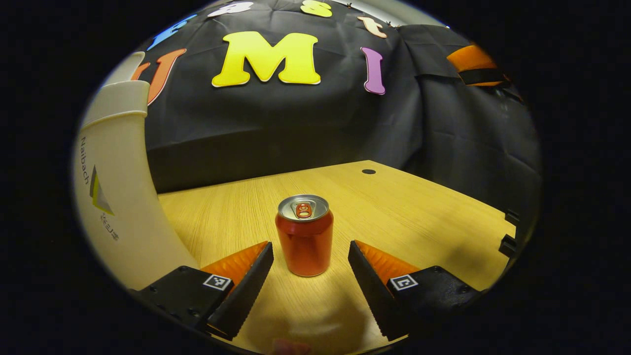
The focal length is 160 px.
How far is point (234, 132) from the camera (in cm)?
39.3
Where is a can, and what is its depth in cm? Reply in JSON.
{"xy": [305, 215], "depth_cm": 14.7}
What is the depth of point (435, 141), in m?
0.625
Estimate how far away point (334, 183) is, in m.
0.447
